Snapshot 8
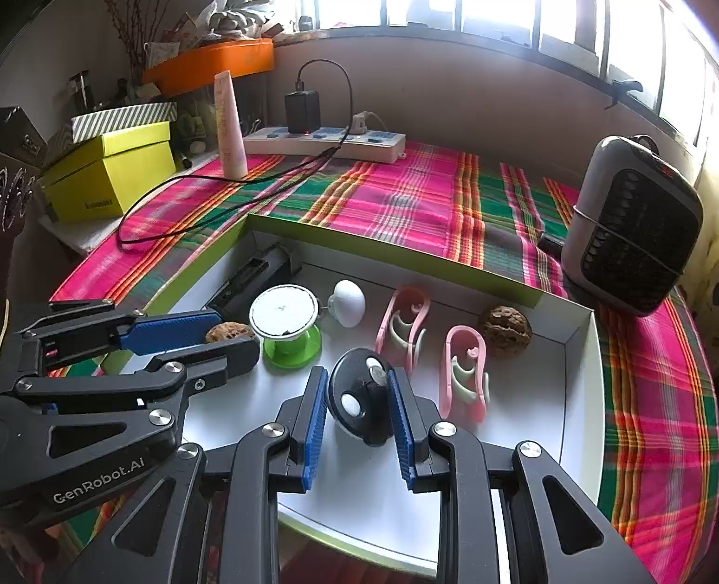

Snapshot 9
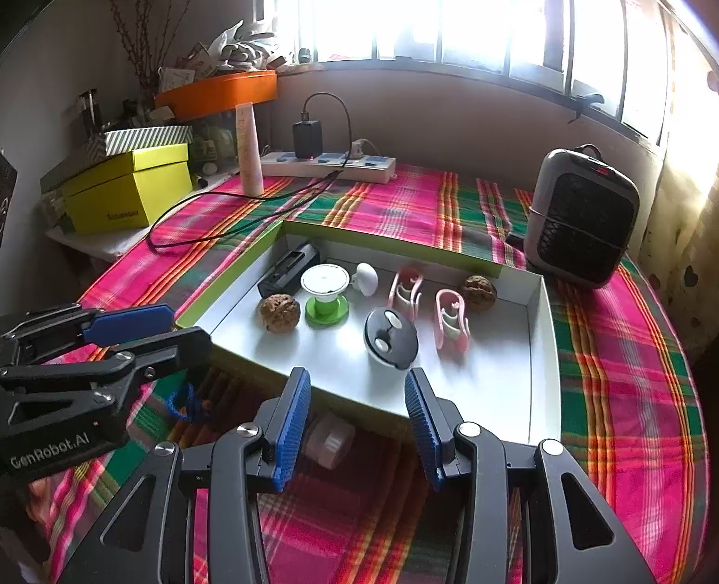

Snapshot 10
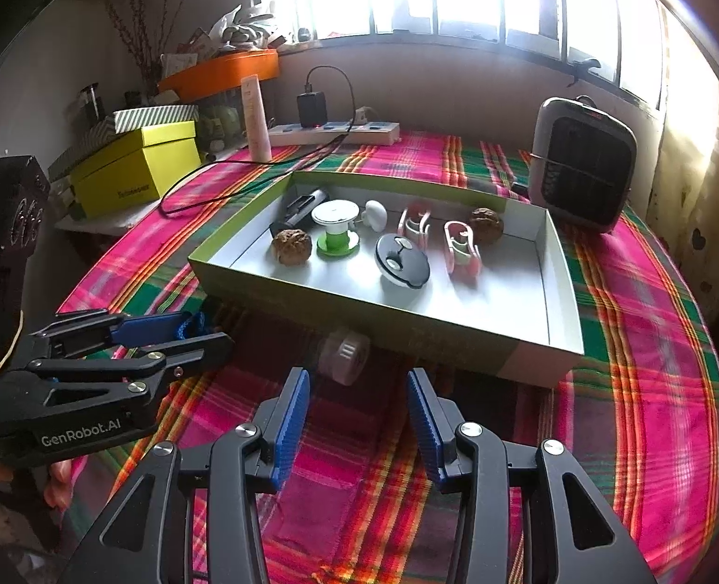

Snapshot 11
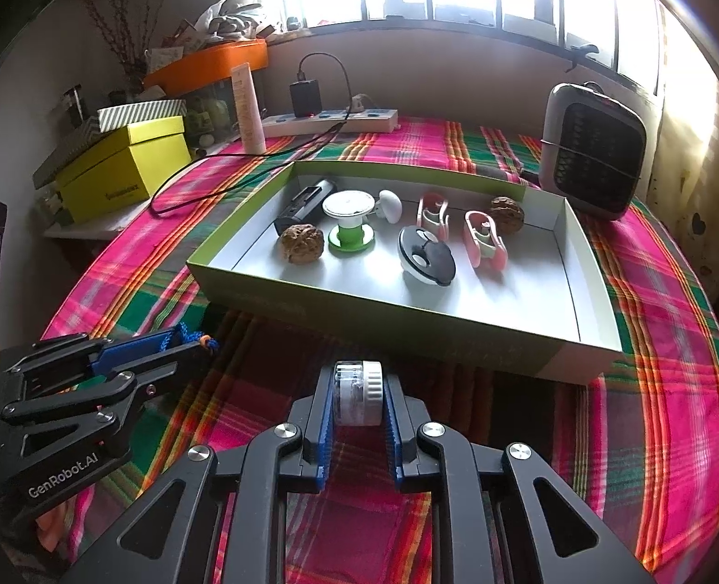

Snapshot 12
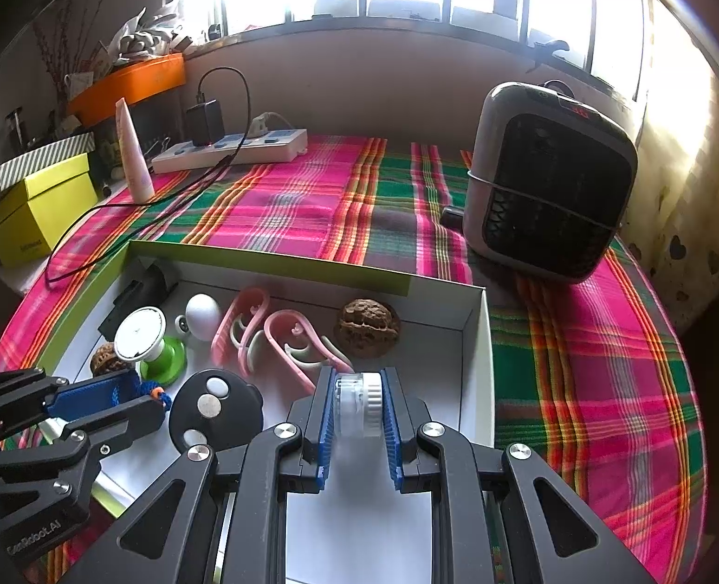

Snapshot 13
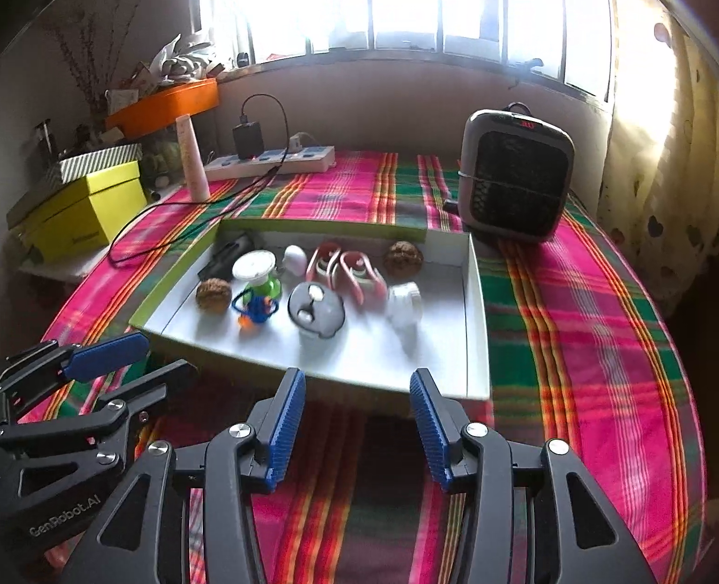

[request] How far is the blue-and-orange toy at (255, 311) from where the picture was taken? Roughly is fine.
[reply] roughly 19 centimeters
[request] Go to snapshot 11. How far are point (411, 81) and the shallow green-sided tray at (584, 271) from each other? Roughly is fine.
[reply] roughly 53 centimeters
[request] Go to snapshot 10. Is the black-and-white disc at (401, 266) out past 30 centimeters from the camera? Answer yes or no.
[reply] no
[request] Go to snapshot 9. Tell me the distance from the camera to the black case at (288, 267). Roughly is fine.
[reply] roughly 22 centimeters
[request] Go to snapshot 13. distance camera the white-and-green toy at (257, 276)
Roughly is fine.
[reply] roughly 20 centimeters
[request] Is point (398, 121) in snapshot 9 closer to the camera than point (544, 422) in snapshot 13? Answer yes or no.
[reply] no
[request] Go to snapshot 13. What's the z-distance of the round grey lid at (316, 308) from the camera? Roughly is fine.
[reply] roughly 19 centimeters
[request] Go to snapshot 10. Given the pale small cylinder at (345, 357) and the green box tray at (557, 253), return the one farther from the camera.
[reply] the green box tray
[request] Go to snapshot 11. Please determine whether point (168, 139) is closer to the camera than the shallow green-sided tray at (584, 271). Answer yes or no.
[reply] no
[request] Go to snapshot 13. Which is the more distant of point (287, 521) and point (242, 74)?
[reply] point (242, 74)
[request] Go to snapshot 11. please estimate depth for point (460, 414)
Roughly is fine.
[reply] roughly 12 centimeters
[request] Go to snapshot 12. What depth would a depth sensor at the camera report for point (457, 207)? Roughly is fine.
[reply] roughly 25 centimeters
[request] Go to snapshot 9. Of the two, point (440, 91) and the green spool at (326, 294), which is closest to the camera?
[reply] the green spool at (326, 294)
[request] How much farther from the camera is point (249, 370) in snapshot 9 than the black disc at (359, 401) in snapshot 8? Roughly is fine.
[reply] 4 centimeters
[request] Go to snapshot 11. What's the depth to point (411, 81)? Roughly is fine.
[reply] roughly 47 centimeters
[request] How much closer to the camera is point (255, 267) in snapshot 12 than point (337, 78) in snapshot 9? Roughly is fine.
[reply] 35 centimeters
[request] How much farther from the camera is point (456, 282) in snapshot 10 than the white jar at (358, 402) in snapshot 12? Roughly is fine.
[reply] 9 centimeters
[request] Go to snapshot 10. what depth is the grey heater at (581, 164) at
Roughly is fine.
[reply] roughly 20 centimeters
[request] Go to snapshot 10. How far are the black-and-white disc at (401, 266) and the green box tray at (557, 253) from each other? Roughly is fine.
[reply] roughly 11 centimeters
